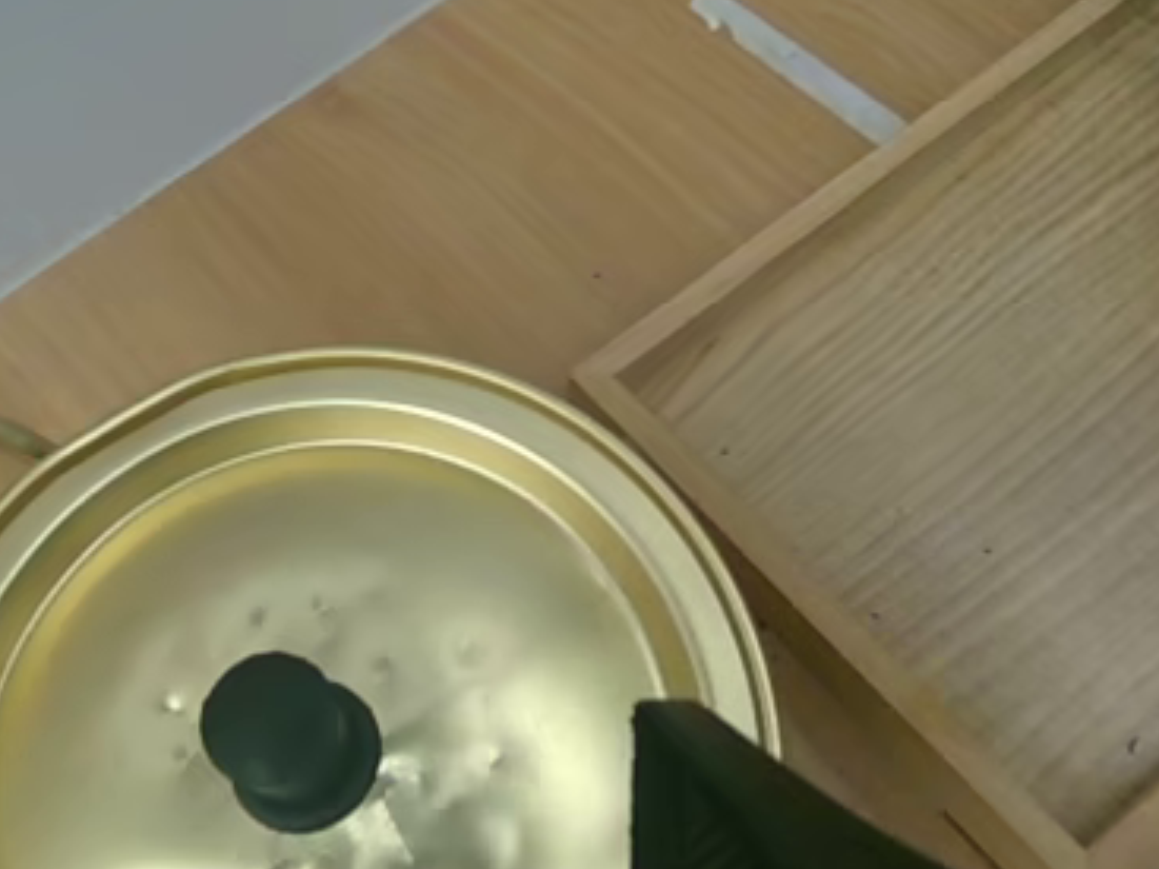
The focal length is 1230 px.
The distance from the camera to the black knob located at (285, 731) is 20.0 cm.
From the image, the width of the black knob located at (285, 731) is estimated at 2.4 cm.
